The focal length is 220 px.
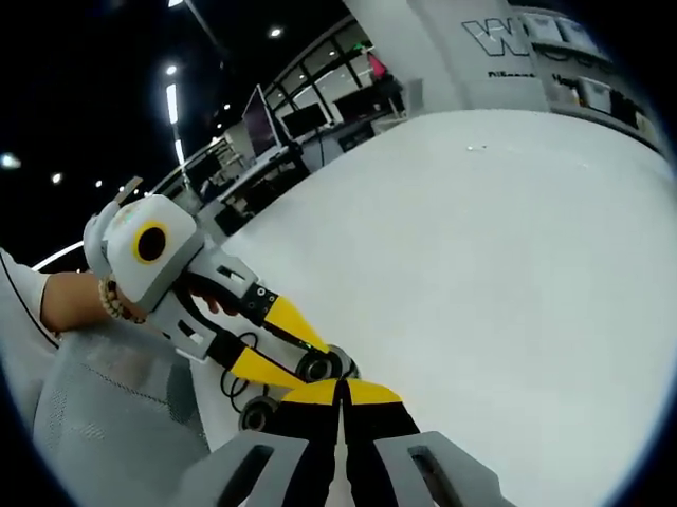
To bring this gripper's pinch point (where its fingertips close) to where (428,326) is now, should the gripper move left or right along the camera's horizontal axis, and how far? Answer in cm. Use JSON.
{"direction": "right", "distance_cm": 5.7}

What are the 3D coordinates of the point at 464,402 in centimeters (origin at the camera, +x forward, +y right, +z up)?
(9.5, 6.9, -7.6)

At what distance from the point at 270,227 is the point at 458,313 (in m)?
0.393

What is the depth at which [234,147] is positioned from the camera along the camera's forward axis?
4.454 meters

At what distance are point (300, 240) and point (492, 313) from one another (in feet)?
0.882

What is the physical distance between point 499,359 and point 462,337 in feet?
0.100

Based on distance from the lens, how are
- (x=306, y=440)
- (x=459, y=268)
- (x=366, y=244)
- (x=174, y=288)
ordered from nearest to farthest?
(x=306, y=440) < (x=174, y=288) < (x=459, y=268) < (x=366, y=244)

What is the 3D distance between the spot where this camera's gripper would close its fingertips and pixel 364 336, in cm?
3.9

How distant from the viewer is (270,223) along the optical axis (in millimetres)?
460

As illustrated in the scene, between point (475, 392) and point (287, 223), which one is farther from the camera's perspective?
point (287, 223)

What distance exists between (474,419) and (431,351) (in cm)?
5.5

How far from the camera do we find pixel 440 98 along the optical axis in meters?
1.362

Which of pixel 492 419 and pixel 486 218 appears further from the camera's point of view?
pixel 486 218

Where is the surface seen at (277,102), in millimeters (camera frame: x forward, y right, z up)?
(3764, -1389, 3619)

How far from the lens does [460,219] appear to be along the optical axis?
0.207 metres

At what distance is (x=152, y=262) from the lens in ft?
0.361

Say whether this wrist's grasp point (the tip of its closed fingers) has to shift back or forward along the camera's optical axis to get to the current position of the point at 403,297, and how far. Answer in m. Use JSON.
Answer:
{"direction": "forward", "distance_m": 0.046}

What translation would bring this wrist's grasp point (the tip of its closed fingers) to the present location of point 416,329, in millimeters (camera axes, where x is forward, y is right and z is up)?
(21, 48, 19)

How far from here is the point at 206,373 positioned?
20.1cm

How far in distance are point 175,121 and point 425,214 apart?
4.255m

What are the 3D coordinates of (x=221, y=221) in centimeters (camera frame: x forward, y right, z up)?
(335.7, -203.1, 79.9)

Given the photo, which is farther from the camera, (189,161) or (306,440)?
(189,161)

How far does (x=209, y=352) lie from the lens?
0.121 m

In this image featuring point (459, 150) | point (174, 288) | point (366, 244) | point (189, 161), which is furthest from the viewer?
point (189, 161)

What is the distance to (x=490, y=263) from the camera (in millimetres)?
153

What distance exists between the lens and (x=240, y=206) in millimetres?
3682

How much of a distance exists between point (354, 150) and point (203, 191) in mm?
3523
